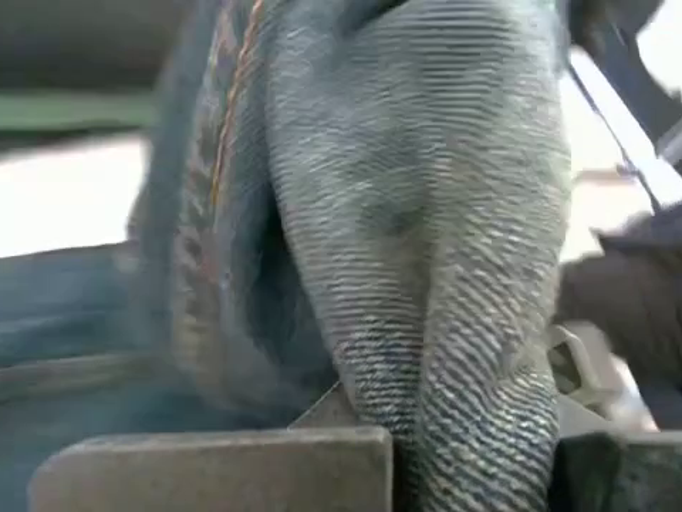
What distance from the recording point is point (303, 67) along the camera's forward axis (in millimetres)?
80

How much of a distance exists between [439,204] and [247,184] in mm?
40

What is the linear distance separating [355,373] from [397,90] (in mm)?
46

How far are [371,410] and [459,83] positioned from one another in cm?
5.1

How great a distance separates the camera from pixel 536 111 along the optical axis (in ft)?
0.229

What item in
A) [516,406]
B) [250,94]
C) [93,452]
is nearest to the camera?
[93,452]

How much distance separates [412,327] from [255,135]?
0.153 feet

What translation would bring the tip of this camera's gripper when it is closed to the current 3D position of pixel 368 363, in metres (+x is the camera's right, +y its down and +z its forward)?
(-0.015, -0.003, -0.036)

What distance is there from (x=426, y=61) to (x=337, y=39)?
0.016m

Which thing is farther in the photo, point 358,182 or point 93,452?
point 358,182

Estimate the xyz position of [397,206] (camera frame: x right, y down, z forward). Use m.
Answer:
(0.009, -0.008, 0.073)

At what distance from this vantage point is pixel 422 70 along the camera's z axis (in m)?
0.073

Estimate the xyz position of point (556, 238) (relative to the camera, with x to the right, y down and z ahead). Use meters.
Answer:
(0.033, -0.003, 0.068)

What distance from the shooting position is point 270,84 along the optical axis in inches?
3.26

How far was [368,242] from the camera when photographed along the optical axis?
74mm

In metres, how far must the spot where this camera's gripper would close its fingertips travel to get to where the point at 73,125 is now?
0.327

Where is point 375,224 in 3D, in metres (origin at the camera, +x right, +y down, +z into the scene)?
(0.006, -0.005, 0.074)

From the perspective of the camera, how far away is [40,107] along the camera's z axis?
13.03 inches

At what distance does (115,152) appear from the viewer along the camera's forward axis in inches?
13.24

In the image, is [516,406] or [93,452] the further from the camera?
[516,406]

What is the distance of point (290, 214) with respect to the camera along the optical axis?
81 millimetres

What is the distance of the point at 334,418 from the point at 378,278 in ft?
0.074

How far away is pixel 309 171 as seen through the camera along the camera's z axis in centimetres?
8.0

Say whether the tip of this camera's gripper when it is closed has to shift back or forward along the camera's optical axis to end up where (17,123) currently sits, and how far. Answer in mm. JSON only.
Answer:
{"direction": "forward", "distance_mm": 215}

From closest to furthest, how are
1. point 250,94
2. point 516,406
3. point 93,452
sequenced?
point 93,452 → point 516,406 → point 250,94
